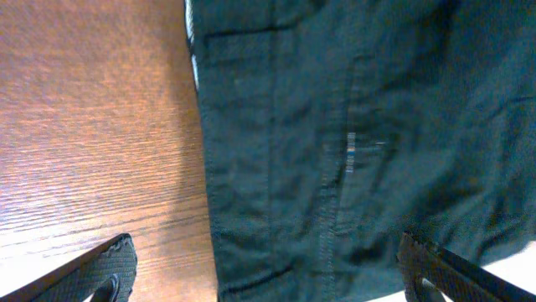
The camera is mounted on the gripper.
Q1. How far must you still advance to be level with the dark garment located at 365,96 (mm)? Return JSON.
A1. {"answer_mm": 129}

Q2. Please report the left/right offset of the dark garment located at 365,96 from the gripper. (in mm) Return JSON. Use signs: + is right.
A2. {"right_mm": 72}

